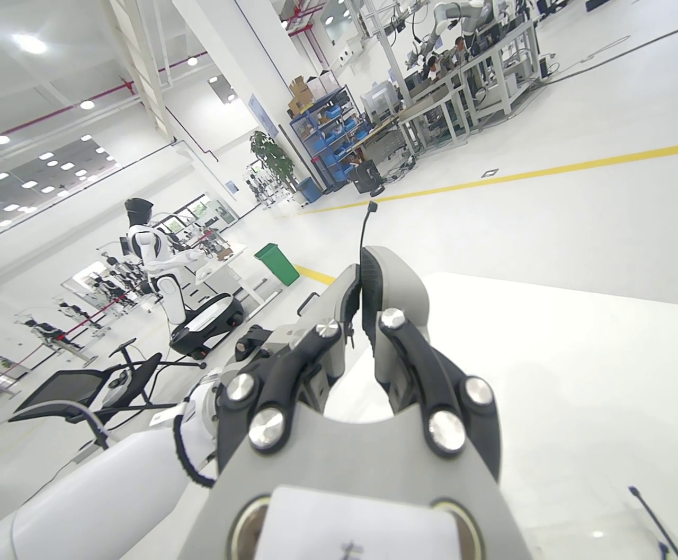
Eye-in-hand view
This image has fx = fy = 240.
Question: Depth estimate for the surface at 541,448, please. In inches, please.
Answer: 10.0

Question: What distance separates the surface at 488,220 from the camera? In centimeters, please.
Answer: 173.2

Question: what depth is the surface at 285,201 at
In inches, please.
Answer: 246.2

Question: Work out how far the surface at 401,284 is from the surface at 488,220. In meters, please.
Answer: 1.904

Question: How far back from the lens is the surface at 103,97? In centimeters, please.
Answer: 524.9

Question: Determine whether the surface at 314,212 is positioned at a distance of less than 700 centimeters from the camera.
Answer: Yes.

